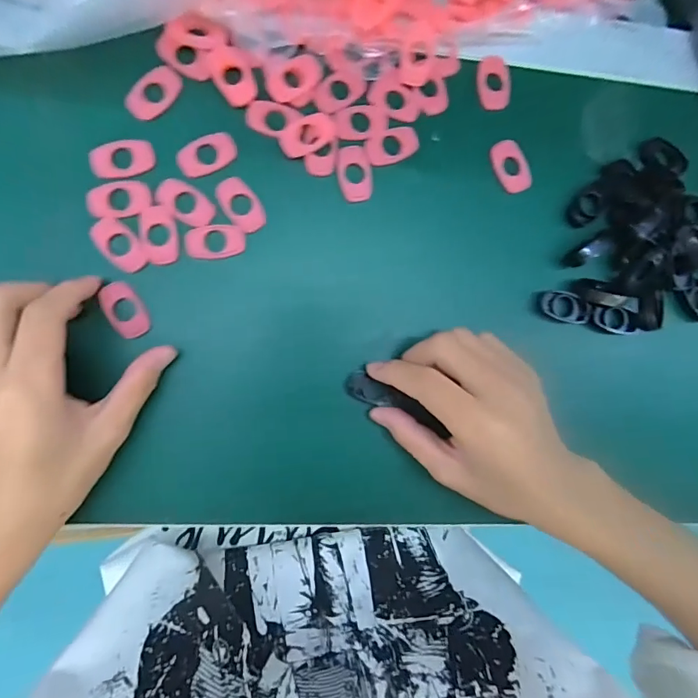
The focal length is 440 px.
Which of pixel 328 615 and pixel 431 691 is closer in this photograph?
pixel 431 691

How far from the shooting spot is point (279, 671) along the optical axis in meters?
0.302

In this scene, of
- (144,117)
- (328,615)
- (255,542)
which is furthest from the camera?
(255,542)

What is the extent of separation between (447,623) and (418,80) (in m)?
0.356

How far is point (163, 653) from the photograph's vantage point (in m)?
0.272

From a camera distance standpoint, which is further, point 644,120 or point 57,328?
point 644,120

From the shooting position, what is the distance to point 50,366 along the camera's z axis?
19.6 centimetres

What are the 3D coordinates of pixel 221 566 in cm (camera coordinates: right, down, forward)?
(-10.7, 18.3, 36.7)

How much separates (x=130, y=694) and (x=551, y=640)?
0.251 metres

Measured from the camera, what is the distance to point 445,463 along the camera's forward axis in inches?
9.61

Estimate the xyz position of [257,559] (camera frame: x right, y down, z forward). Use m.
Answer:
(-0.077, 0.176, 0.368)

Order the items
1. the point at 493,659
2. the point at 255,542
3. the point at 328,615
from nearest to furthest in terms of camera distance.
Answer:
the point at 493,659 → the point at 328,615 → the point at 255,542

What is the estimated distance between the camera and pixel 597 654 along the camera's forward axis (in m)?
0.385

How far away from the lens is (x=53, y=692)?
24.1cm

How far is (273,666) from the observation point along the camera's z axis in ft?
1.003

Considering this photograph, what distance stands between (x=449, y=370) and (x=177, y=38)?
0.239 metres

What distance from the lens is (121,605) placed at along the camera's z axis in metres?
0.289

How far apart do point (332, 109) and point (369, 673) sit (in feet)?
1.177

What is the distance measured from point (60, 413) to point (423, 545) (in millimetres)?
291

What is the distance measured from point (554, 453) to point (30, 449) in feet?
0.860

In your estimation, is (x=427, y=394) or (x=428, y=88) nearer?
(x=427, y=394)

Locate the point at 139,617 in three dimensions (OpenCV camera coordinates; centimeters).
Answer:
(-13.8, 17.6, 28.7)

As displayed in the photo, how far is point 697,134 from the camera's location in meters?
0.296
